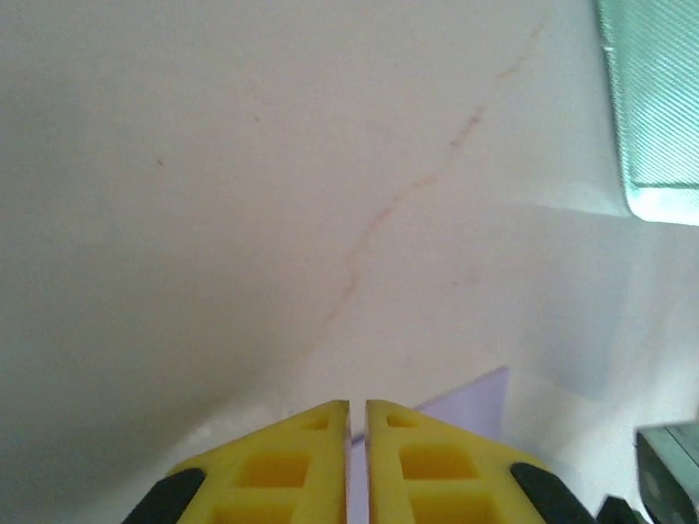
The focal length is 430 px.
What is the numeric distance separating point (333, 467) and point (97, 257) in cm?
5.2

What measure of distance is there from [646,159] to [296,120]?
0.174 m

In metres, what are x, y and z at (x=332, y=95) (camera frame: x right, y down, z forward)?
(-0.004, -0.037, 0.095)

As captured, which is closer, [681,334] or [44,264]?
[44,264]

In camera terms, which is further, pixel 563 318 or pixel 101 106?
pixel 563 318

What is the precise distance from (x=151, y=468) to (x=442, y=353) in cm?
9.2

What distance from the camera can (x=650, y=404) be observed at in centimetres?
35.1

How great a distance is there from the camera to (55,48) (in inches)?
2.49

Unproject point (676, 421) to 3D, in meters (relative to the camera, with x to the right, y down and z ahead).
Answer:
(0.334, 0.163, 0.437)

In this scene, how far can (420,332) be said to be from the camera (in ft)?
0.440

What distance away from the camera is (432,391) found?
145mm

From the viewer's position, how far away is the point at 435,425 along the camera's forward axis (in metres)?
0.077

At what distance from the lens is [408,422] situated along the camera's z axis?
79mm

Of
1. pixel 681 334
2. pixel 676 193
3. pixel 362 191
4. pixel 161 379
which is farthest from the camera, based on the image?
pixel 681 334

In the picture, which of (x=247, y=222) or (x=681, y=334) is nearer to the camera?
(x=247, y=222)

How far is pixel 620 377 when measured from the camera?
28.2 centimetres

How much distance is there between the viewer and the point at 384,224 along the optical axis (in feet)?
0.374

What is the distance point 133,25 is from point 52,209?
3.2 cm

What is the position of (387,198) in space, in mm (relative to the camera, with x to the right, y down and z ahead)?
(10, -17, 113)

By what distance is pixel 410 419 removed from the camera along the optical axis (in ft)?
0.263

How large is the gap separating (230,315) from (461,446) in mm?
52

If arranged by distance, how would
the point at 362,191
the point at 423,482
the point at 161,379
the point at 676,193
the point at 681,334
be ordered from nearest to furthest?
the point at 423,482, the point at 161,379, the point at 362,191, the point at 676,193, the point at 681,334
